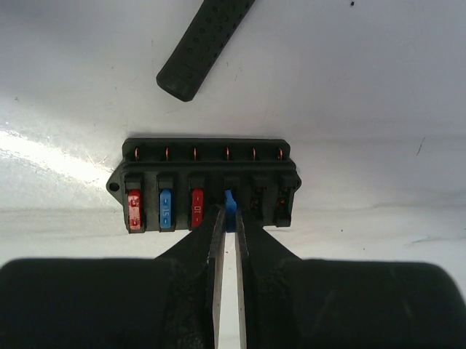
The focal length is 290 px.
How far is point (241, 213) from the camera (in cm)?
12.5
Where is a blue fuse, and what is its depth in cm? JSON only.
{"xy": [165, 195], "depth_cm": 14.8}
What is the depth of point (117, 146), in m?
0.16
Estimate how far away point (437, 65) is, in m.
0.17
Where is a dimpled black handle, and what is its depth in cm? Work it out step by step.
Location: (214, 25)
Opposite edges: (186, 31), (220, 52)
Size in the image = √((220 - 186)² + (52 - 31)²) = 40 px
Physical size ≈ 1.8 cm
Depth = focal length × physical size / size in the image = 290 × 1.8 / 40 = 13.1 cm
